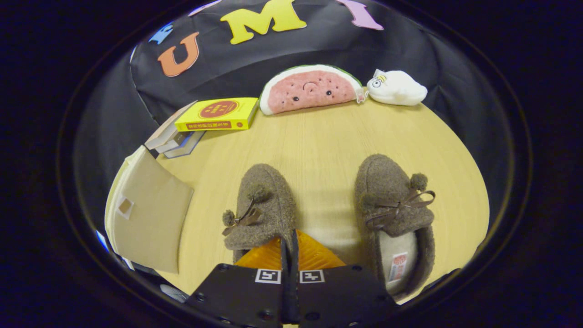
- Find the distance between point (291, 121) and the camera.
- About 38.0 cm.
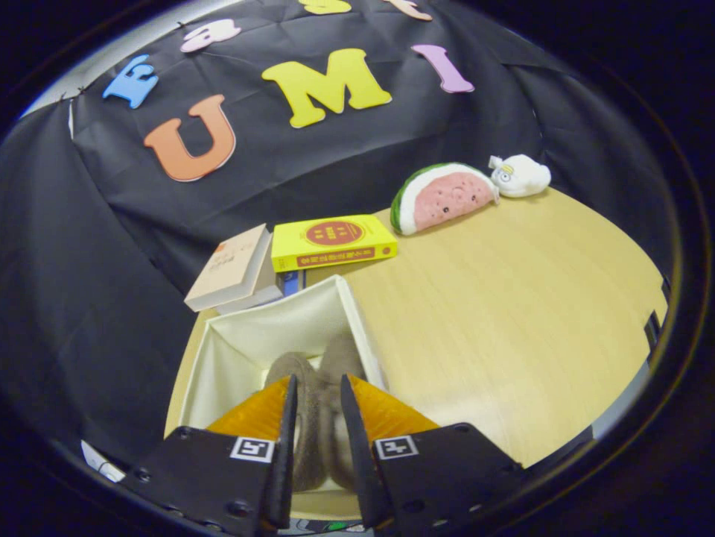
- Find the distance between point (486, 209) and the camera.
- About 58.7 cm.
